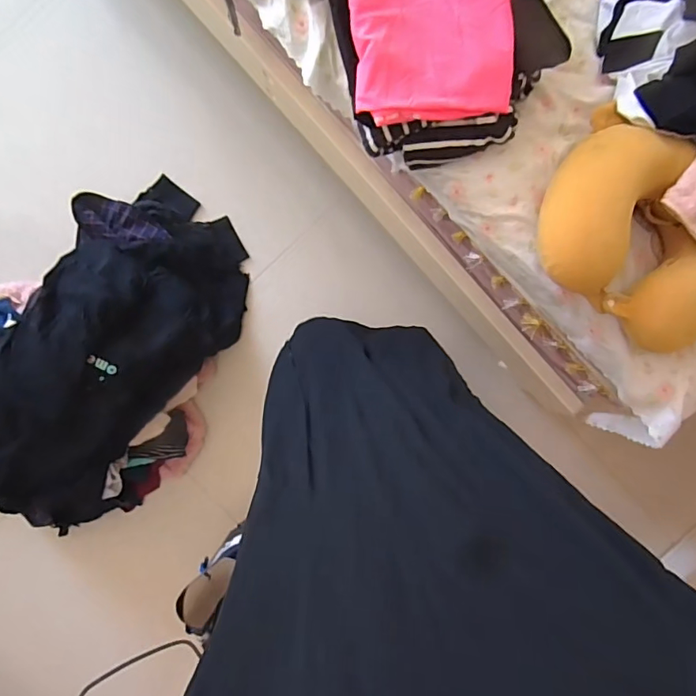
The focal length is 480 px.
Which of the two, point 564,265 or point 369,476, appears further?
point 564,265

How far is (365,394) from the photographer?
29.31 inches

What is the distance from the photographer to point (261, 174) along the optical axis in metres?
1.20

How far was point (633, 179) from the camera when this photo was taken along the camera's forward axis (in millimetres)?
596

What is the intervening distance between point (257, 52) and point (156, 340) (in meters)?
0.59

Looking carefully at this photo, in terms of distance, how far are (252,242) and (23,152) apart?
56.3 cm

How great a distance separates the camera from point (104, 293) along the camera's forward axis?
955mm

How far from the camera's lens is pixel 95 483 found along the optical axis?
1.01 metres

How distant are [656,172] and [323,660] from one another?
65.4cm

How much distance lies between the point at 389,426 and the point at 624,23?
0.61 metres

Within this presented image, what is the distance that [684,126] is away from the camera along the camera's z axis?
59.9cm

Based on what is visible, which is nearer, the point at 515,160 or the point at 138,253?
the point at 515,160

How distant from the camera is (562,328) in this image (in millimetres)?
739

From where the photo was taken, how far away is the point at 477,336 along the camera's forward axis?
1178 mm

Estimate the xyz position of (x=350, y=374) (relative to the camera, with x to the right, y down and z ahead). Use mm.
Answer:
(3, 48, 840)

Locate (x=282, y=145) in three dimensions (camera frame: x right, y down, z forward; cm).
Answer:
(-16.4, -49.6, 120.6)

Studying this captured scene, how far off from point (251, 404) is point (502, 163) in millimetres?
792

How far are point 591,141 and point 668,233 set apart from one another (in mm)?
188

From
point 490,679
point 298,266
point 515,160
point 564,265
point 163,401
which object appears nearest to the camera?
point 490,679

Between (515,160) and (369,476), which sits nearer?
(369,476)

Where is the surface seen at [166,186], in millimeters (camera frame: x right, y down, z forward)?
(-434, -381, 1149)

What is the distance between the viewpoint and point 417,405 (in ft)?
2.19

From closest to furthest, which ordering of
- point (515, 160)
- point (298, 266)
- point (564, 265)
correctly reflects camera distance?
1. point (564, 265)
2. point (515, 160)
3. point (298, 266)
